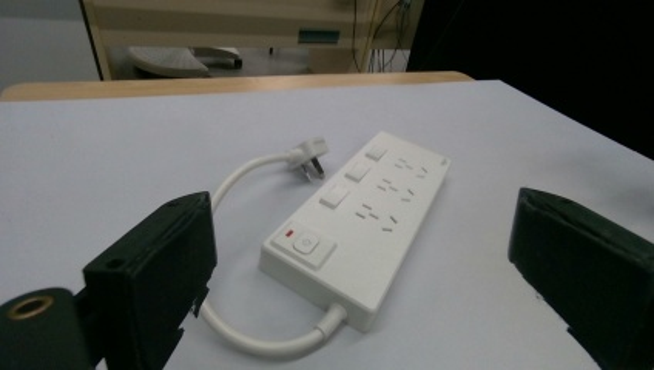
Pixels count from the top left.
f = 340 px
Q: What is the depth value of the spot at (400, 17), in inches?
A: About 65.5 inches
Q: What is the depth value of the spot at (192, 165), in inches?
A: About 12.3 inches
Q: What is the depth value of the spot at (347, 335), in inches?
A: About 8.3 inches
